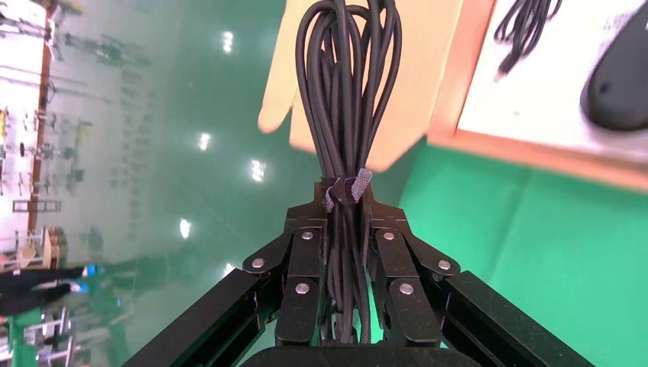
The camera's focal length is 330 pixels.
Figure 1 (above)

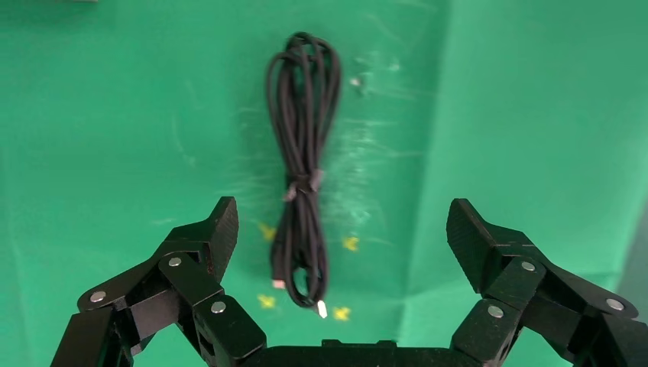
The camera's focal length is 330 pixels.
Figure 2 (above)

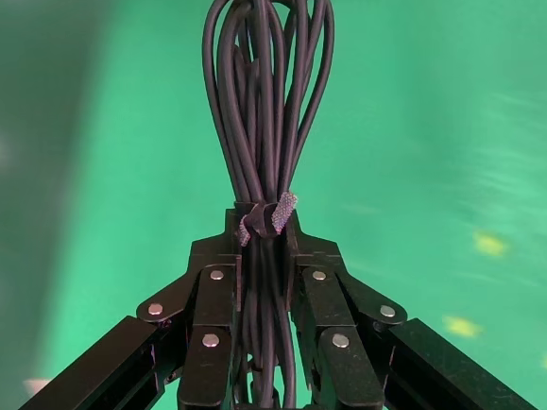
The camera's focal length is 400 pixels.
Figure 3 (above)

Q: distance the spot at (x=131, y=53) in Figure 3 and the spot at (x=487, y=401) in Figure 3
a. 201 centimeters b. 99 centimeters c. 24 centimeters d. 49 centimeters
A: c
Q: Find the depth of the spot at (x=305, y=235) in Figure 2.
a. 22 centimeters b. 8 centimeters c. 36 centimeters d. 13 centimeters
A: a
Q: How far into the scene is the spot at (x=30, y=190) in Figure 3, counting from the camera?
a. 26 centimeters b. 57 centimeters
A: a
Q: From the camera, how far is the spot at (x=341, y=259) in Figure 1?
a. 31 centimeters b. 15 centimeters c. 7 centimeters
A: b
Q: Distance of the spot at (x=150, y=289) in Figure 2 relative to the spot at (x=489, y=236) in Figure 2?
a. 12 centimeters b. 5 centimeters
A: a
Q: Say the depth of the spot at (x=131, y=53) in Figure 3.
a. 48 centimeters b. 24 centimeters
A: b
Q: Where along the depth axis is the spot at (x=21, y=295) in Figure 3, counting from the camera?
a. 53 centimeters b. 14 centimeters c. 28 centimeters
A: c
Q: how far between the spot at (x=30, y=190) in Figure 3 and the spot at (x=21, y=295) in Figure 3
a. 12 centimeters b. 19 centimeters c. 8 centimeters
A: c
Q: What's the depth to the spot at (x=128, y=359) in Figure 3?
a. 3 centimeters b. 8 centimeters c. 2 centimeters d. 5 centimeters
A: b
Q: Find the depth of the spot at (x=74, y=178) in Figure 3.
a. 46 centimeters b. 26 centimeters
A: b
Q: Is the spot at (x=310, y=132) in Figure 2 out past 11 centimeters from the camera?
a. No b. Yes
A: b
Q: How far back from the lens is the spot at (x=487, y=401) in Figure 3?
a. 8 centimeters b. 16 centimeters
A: a
